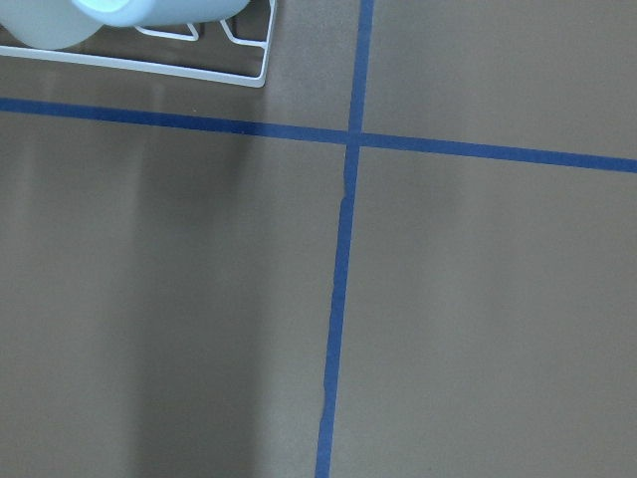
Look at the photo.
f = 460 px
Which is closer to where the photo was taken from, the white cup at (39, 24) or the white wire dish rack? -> white cup
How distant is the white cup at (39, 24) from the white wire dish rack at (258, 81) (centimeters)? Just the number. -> 13.8
